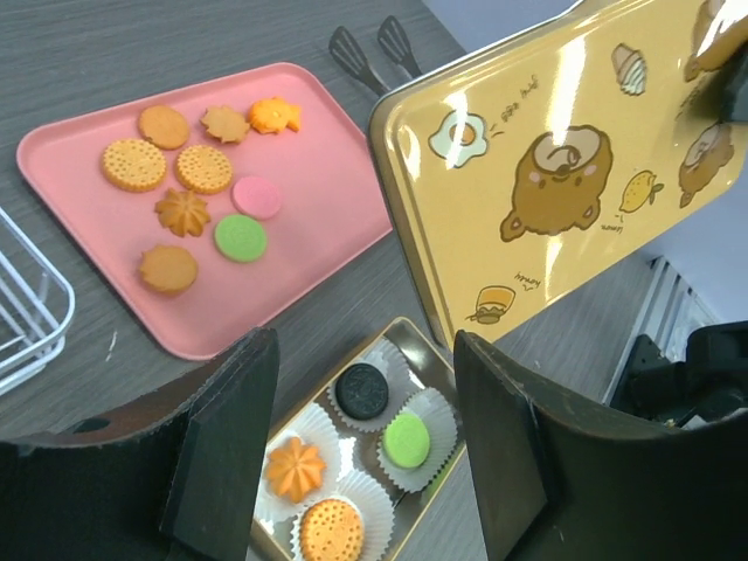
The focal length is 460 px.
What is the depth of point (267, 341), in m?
0.133
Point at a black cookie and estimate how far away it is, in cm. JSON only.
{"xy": [362, 390], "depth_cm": 37.8}
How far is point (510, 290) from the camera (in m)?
0.192
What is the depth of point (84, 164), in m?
0.355
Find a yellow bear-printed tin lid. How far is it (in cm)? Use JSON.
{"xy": [549, 152], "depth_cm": 17.1}
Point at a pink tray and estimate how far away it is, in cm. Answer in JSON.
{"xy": [331, 216], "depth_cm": 45.5}
